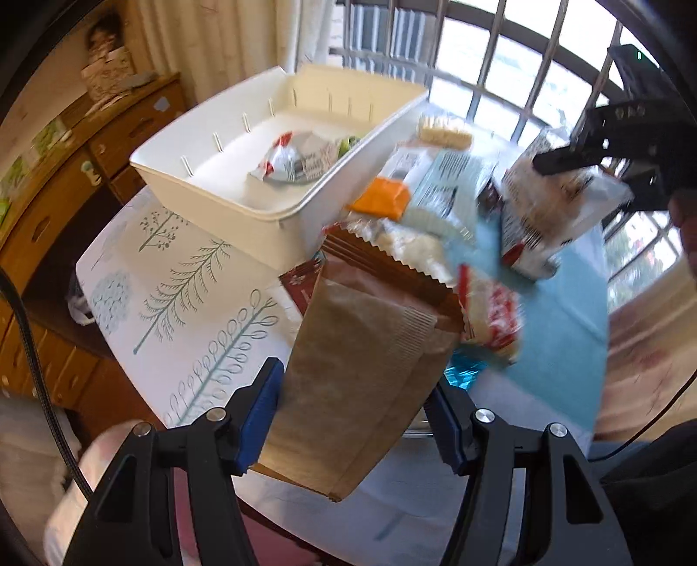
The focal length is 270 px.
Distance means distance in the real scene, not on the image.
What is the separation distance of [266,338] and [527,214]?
0.729 ft

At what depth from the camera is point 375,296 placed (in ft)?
0.280

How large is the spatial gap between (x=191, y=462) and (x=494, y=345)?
21.6 centimetres

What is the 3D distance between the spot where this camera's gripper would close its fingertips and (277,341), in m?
0.093

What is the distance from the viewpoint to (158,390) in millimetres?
180

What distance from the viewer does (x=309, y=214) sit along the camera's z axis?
17.8 cm

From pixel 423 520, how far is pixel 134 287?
347 mm

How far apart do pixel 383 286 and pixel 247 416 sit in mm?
60

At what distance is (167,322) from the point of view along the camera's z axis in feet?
0.683

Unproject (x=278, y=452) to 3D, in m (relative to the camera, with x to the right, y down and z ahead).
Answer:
(-0.027, 0.062, 0.091)

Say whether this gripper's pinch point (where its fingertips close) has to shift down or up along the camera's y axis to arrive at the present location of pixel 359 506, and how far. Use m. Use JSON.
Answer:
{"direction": "down", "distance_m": 0.119}

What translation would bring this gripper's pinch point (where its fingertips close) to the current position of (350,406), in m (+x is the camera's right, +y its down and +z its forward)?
(0.001, 0.004, -0.043)

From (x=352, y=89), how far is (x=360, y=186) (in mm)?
232

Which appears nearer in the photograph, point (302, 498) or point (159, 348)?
point (302, 498)

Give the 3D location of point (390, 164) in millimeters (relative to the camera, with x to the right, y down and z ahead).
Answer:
(42, -126, 237)

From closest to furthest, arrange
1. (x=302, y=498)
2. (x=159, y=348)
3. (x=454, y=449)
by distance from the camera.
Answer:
(x=454, y=449), (x=302, y=498), (x=159, y=348)

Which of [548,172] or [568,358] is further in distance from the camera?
[568,358]

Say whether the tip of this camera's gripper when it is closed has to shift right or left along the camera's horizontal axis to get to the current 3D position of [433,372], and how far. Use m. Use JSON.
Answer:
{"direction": "right", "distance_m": 0.029}

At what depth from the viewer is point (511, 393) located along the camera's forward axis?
0.621 ft

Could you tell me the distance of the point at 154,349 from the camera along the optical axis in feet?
0.643

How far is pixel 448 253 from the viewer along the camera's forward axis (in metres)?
0.249

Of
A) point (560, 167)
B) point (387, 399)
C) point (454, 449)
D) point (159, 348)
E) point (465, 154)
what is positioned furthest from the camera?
point (465, 154)

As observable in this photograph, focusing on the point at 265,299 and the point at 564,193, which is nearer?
the point at 564,193

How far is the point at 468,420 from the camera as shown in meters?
0.071

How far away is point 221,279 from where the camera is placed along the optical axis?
23.0cm

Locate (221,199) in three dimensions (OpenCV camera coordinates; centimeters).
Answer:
(-8.5, -6.5, 16.0)

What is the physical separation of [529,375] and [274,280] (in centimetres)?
24.6
